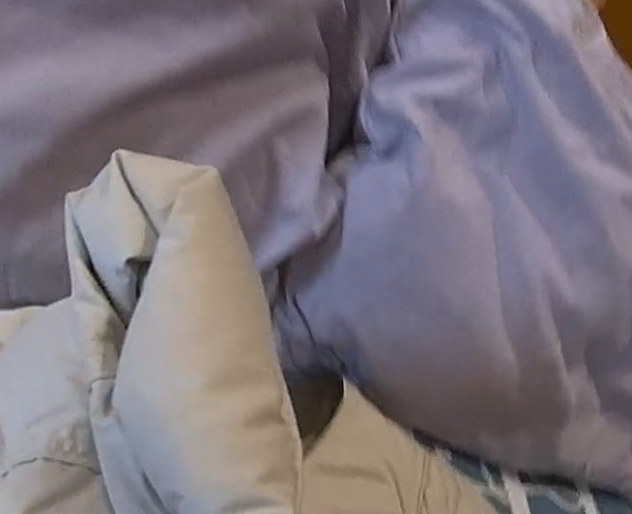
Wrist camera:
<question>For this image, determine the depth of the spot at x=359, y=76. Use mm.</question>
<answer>It's roughly 404 millimeters from the lens.</answer>
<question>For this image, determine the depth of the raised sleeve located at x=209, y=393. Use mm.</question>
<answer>It's roughly 103 millimeters from the lens.</answer>
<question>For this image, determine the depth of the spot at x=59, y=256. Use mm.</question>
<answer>It's roughly 319 millimeters from the lens.</answer>
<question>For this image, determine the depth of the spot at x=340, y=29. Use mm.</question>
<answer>It's roughly 381 millimeters from the lens.</answer>
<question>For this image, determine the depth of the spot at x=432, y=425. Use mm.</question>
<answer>It's roughly 474 millimeters from the lens.</answer>
